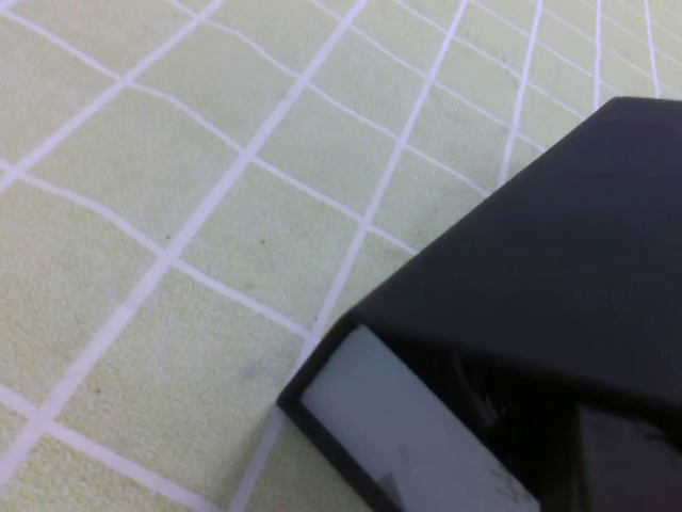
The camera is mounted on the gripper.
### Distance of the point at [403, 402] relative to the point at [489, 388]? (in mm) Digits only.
17

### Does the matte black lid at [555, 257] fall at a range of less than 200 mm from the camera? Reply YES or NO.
YES.

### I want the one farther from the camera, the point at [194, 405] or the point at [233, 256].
point at [233, 256]

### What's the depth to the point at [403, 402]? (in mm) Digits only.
115

